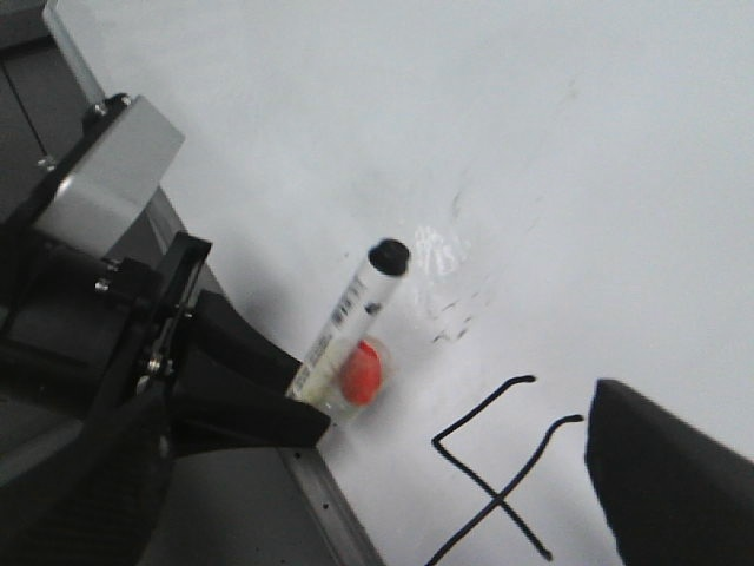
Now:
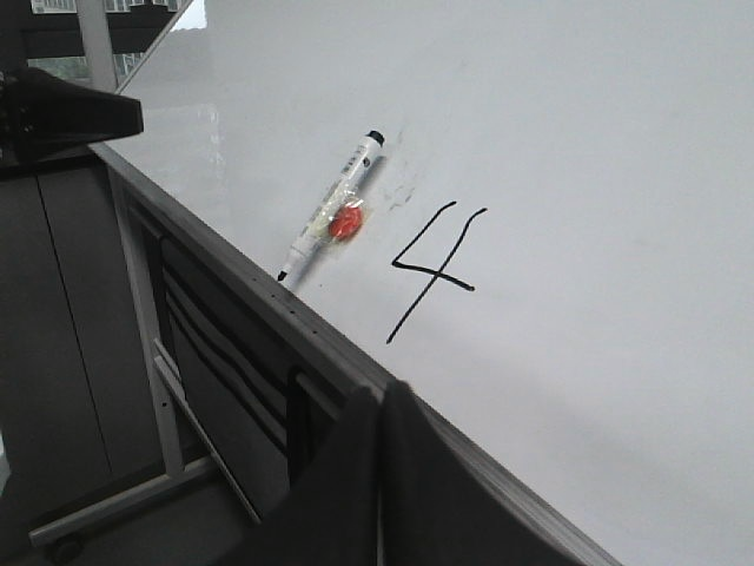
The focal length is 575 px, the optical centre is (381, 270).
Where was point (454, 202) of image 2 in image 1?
[530, 377]
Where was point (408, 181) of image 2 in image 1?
[463, 300]
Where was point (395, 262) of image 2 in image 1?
[437, 442]
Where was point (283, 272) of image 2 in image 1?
hidden
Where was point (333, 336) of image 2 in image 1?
[351, 522]
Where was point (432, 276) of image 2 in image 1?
[491, 499]
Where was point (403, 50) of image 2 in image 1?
[468, 30]
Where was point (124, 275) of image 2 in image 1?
hidden
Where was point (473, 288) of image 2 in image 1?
[549, 555]
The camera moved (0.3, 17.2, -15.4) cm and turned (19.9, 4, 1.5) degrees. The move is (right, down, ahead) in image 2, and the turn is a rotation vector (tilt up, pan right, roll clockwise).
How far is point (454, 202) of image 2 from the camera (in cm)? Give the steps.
In image 1: (530, 377)
Lens distortion: small
With the camera's turn undone = (530, 377) rotated by (-19.9, -4, -1.5) degrees = (511, 600)
Shift in y = 600 - 202 = 398 px
Pixels from centre = 600 - 270 = 330 px
Depth = (focal length × move down - pixels from centre × move ahead) / shift = (575 × 17.2 - 330 × (-15.4)) / 398 = (9890 - (-5082)) / 398 = 14972 / 398 = 37.6 cm
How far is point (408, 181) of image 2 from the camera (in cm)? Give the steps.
In image 1: (463, 300)
Lens distortion: small
With the camera's turn undone = (463, 300) rotated by (-19.9, -4, -1.5) degrees = (431, 510)
Shift in y = 510 - 181 = 329 px
Pixels from centre = 510 - 270 = 240 px
Depth = (focal length × move down - pixels from centre × move ahead) / shift = (575 × 17.2 - 240 × (-15.4)) / 329 = (9890 - (-3696)) / 329 = 13586 / 329 = 41.3 cm
